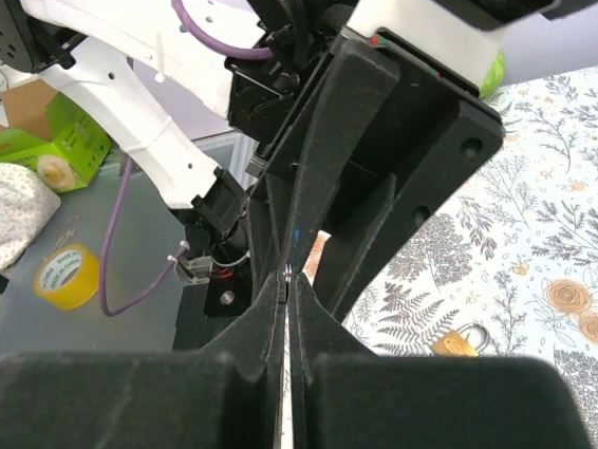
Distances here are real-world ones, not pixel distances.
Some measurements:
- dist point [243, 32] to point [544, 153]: 18 inches.
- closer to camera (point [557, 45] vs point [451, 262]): Point [451, 262].
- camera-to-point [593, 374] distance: 15 inches.
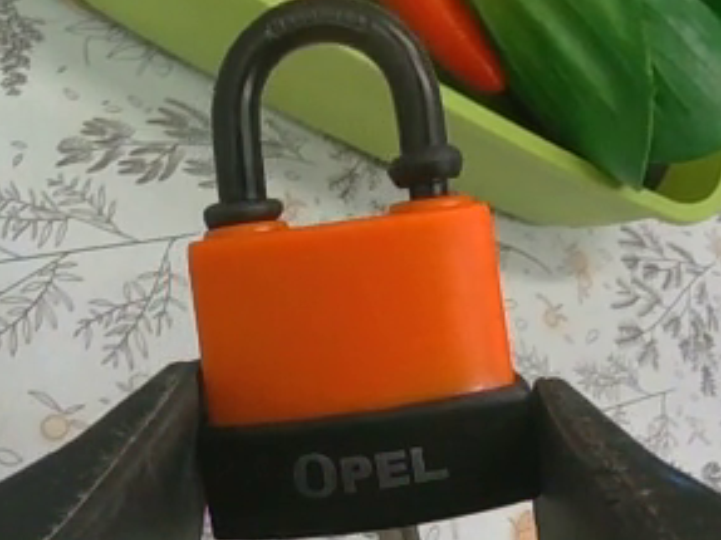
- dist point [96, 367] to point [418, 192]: 9 inches.
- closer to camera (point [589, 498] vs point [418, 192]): Point [589, 498].
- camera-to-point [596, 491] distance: 4 inches.
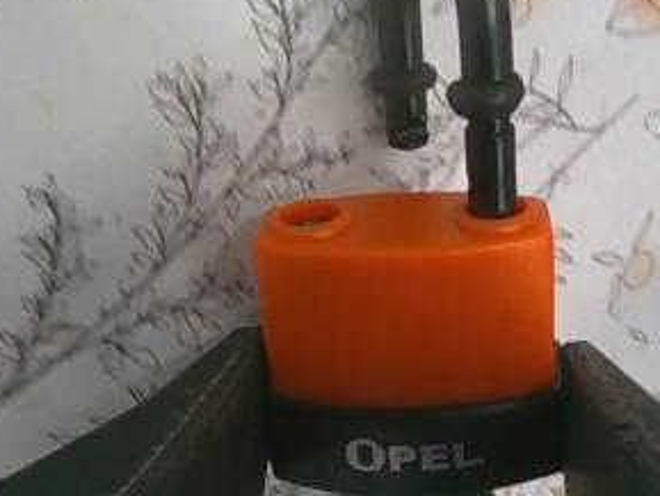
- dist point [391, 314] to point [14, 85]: 2 inches.
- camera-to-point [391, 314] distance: 5 inches.
